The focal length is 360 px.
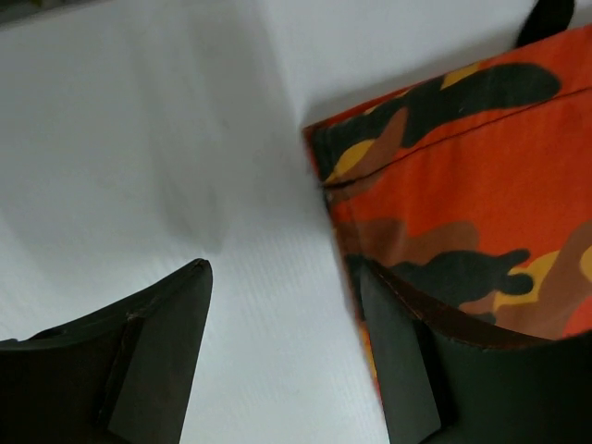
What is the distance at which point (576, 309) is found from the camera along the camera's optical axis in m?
0.196

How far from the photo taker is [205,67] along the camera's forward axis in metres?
0.127

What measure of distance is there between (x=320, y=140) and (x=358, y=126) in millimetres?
16

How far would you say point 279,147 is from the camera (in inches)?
5.63

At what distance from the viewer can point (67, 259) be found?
150 millimetres

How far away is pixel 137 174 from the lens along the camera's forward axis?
13.9cm

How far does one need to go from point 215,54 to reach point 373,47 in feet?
0.187

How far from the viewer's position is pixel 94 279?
6.12 inches

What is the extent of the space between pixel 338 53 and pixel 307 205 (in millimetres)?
60

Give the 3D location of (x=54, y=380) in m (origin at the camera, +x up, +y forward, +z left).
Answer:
(-0.024, 0.055, 0.038)

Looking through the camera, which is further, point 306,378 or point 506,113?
point 306,378

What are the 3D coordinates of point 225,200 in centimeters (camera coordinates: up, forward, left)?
(1.1, 14.9, 3.0)

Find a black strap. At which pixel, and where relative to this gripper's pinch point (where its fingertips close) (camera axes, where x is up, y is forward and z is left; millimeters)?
[550, 18], offset (96, -12, -102)

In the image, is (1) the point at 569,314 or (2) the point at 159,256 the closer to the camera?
(2) the point at 159,256

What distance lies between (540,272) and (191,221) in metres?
0.173

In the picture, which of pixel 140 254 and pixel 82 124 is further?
pixel 140 254

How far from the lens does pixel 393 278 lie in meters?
0.117

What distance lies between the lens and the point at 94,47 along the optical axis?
12.0cm
